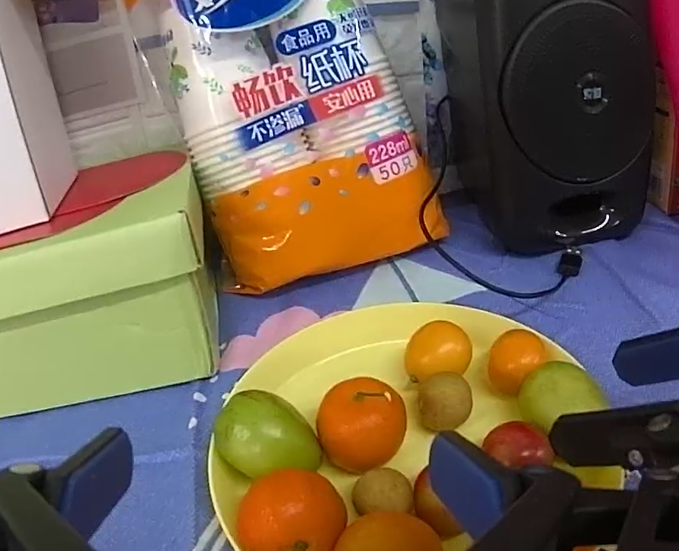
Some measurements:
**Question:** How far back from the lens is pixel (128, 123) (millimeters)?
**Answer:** 396

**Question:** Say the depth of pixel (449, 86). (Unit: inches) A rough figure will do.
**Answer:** 17

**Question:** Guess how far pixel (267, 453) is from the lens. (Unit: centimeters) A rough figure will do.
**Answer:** 23

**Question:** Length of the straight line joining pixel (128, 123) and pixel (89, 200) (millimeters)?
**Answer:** 110

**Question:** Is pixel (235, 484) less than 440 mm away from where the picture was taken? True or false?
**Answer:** True.

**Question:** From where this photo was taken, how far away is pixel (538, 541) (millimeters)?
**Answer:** 72

